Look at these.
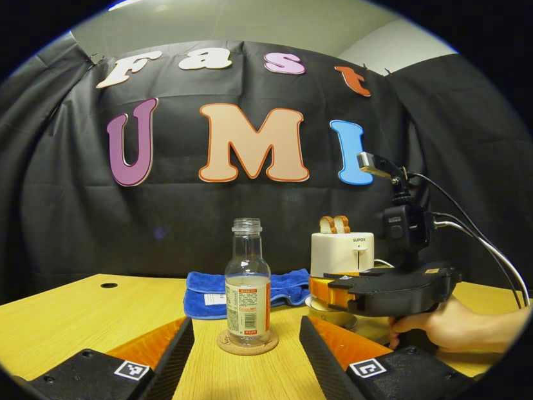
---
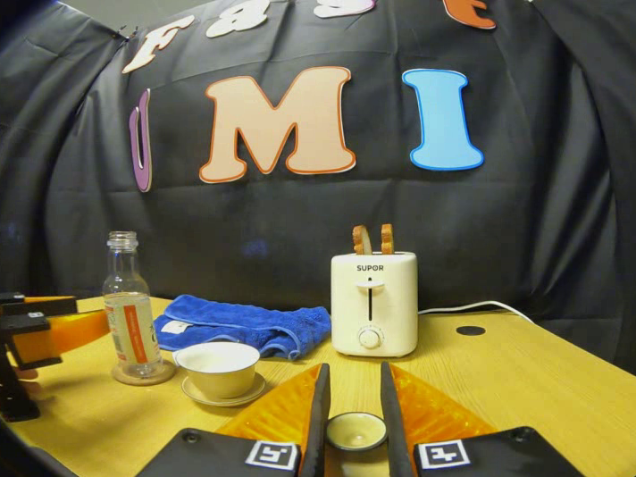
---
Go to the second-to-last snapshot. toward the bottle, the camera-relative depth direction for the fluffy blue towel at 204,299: closer
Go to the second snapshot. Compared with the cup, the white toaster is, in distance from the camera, farther.
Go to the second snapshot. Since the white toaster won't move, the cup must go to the right in the image to meet it.
